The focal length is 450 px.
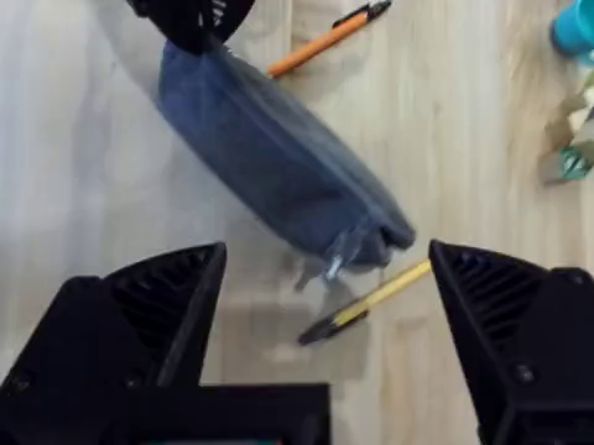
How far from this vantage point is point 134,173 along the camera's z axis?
0.36 metres

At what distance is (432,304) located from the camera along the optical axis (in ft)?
1.33

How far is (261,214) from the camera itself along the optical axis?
355 millimetres

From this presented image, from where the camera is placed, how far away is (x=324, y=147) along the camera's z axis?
30.7cm

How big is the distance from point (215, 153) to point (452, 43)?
0.885ft

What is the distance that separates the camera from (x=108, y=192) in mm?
351

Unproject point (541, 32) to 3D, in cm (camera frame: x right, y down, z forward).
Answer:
(26.2, -20.4, 46.8)

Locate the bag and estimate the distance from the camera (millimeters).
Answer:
[275,155], 300 millimeters

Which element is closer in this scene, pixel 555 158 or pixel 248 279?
pixel 248 279

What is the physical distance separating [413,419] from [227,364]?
171 millimetres

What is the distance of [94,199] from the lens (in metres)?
0.35

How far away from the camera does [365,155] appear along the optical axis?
1.328 ft

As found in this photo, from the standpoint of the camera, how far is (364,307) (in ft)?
1.25

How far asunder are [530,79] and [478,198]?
147 mm

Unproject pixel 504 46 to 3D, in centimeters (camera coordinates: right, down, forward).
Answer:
(21.4, -18.3, 45.4)

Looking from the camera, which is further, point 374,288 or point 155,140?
point 374,288

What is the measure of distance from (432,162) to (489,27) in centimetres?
16.3
